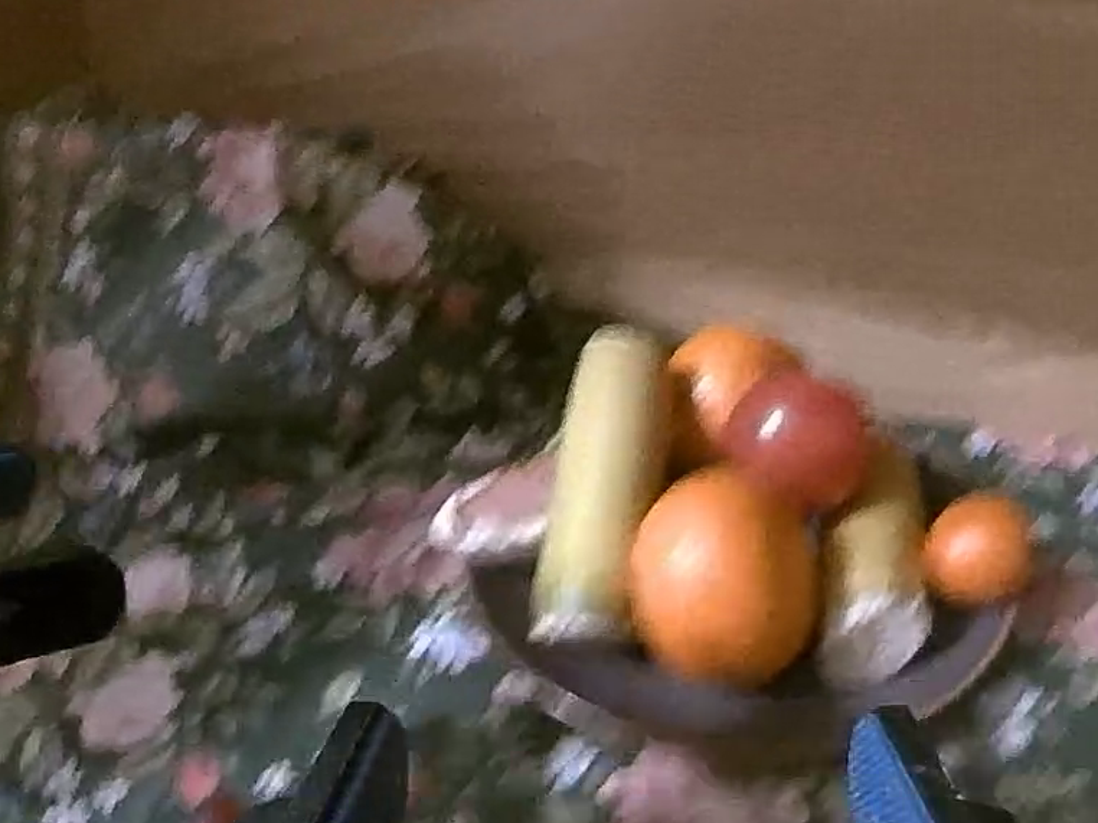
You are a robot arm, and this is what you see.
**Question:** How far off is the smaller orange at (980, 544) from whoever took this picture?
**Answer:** 264 mm

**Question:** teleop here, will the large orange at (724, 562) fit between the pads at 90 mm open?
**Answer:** Yes

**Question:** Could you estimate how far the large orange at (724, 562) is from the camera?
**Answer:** 240 mm

